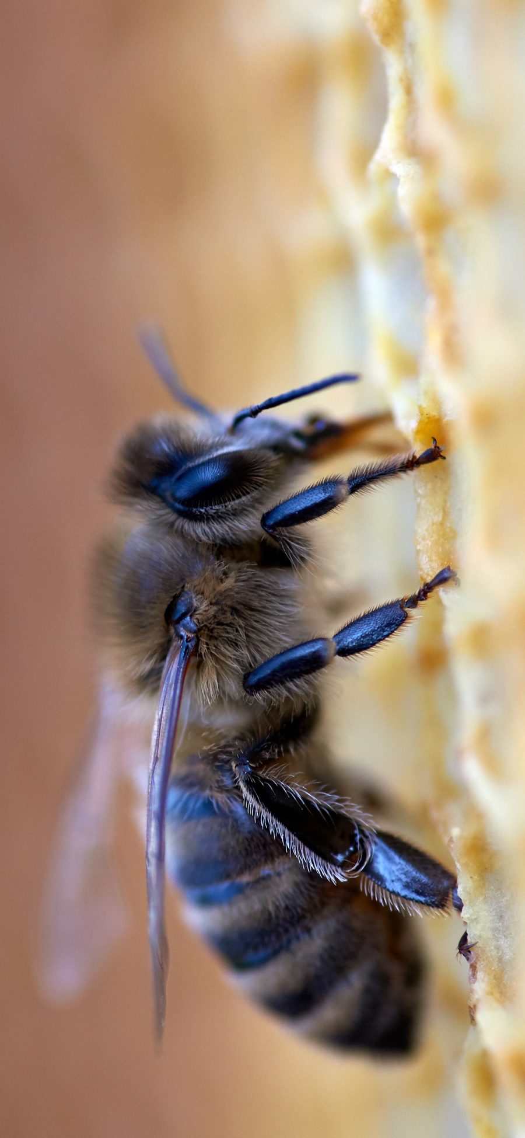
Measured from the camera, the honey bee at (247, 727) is 2.8 centimeters away.
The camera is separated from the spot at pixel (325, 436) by 2.9 centimeters.
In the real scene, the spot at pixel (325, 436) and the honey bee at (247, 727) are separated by 0.6 centimeters, point to point.
